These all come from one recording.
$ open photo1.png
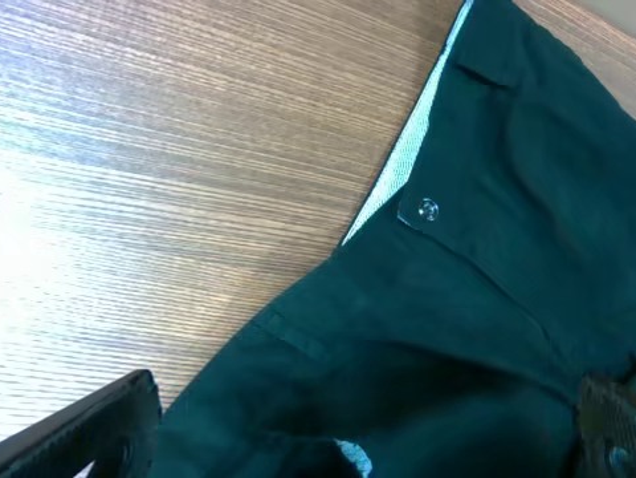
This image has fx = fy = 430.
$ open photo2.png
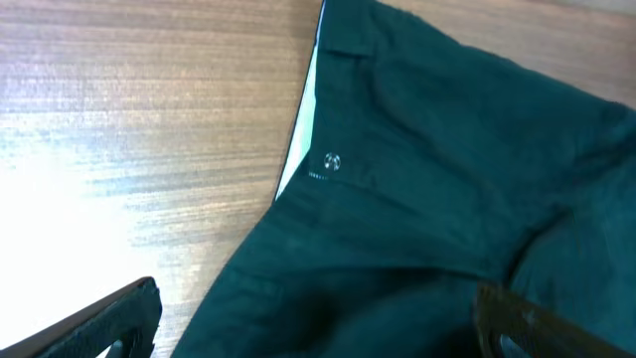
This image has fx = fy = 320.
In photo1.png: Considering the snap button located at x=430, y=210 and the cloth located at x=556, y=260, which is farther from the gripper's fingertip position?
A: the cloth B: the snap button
A
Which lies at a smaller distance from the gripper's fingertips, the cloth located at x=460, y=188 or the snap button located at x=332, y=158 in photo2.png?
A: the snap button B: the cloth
A
